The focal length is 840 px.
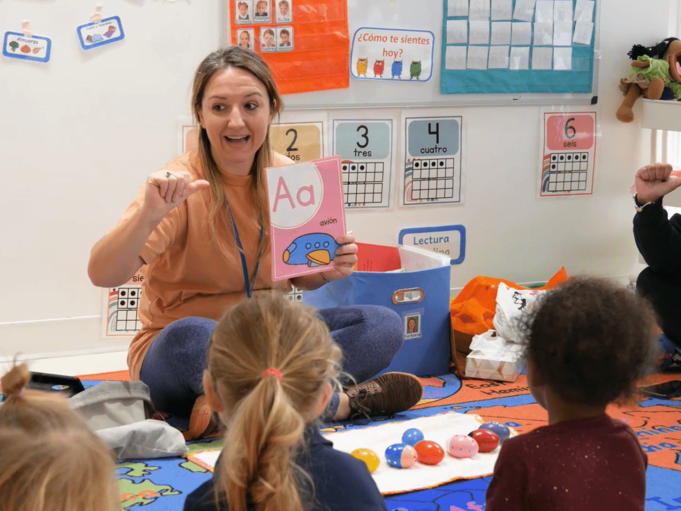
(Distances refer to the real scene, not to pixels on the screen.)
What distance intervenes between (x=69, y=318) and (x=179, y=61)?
0.96m

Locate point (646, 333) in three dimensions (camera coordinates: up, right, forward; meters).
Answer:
(-0.11, 0.43, 1.21)

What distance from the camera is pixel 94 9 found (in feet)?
8.97

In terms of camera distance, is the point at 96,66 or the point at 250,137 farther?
the point at 96,66

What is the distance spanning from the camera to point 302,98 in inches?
120

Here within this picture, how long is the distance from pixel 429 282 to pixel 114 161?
1141 millimetres

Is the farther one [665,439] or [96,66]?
[96,66]

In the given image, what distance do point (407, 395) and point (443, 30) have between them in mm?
1580

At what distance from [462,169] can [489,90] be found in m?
0.33

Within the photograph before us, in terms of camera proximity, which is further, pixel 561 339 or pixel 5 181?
pixel 5 181

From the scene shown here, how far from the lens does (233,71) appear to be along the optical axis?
210 cm

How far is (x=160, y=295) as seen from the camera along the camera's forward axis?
7.13ft

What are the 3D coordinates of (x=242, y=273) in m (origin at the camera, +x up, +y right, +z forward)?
(-0.05, -0.26, 2.18)

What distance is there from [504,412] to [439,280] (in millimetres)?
532

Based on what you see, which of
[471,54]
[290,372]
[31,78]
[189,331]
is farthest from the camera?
[471,54]

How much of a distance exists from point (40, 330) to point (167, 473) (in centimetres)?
121

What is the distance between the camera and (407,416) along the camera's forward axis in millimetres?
2293

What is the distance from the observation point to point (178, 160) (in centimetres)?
221

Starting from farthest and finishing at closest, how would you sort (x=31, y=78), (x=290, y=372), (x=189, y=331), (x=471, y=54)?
1. (x=471, y=54)
2. (x=31, y=78)
3. (x=189, y=331)
4. (x=290, y=372)

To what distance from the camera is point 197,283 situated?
2168mm

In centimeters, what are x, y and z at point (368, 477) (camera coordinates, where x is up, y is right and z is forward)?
(-30, 4, 113)

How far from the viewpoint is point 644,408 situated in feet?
7.90

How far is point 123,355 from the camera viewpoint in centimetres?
294
